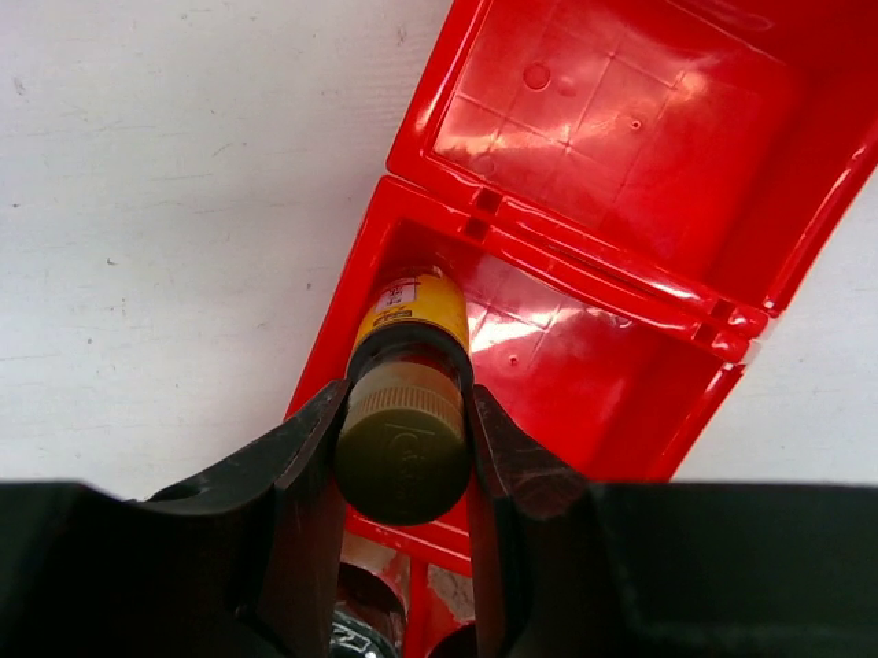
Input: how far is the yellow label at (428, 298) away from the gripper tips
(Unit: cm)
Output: It's 3.8 cm.
